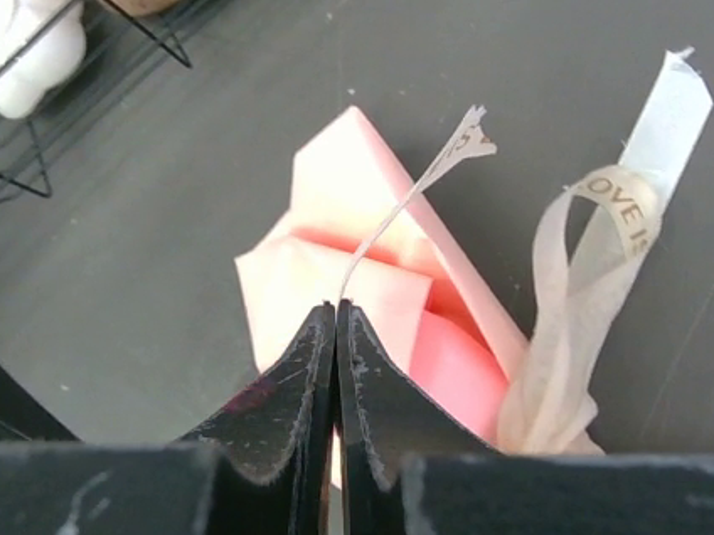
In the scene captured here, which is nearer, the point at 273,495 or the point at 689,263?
the point at 273,495

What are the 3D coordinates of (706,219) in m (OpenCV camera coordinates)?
(0.144, -0.020, 0.270)

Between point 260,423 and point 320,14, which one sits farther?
point 320,14

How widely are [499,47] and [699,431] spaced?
0.646 ft

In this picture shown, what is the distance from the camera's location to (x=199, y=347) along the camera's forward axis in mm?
362

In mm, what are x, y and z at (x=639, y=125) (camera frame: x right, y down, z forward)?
(125, -63, 289)

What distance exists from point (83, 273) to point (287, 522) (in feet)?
1.325

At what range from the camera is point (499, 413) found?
0.760 ft

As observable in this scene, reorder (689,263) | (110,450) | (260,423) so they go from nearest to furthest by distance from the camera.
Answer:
(110,450), (260,423), (689,263)

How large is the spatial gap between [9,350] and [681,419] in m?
0.389

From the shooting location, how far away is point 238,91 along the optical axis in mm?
393

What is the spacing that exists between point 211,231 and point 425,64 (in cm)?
15.1

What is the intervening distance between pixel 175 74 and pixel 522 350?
0.295 metres

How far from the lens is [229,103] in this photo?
1.292 feet

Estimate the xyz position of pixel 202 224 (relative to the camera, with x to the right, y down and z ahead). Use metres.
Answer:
(-0.089, -0.025, 0.381)

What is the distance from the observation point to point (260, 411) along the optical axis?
8.8 cm

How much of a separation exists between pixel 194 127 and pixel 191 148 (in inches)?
0.57

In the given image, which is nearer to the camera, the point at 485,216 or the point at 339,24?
the point at 485,216

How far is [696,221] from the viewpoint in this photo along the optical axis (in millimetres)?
271

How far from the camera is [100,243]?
16.25 inches

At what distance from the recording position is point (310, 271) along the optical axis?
28.4cm

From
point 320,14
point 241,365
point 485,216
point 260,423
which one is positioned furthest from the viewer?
point 320,14

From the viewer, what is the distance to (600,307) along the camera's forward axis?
260mm
